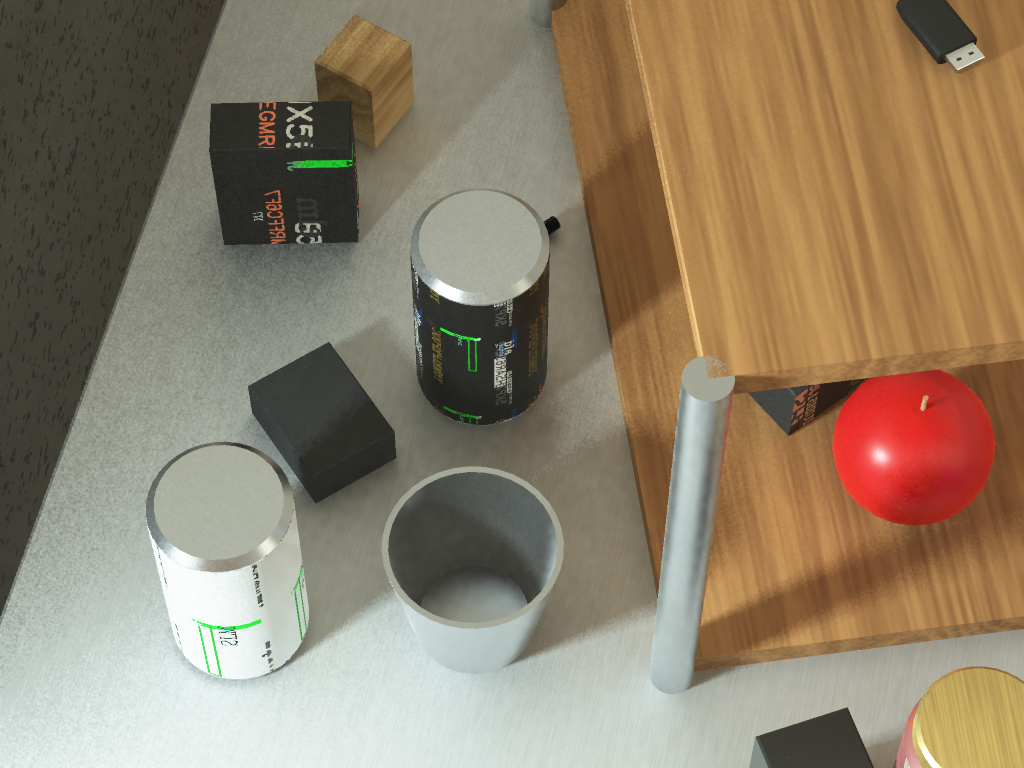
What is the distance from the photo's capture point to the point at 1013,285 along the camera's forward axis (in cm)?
110.6

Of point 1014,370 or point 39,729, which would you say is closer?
point 39,729

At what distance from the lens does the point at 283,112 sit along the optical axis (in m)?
1.384

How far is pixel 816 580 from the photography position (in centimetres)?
133.2

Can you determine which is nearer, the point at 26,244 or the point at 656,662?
the point at 656,662

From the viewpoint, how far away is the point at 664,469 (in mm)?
1363

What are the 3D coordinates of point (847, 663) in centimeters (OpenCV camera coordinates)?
(16.1, 13.4, 132.6)

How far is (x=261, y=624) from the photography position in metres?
1.272

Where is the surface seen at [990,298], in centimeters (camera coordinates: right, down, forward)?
(19.1, -3.4, 110.3)

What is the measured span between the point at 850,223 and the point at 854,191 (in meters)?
0.016

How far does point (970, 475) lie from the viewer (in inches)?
51.23

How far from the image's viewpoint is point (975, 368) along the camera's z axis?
139.2 cm

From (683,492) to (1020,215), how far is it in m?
0.178

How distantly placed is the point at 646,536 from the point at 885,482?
12.7 cm

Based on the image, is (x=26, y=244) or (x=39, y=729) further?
(x=26, y=244)

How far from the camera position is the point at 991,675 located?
121.2 centimetres

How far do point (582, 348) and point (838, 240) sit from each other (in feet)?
1.037
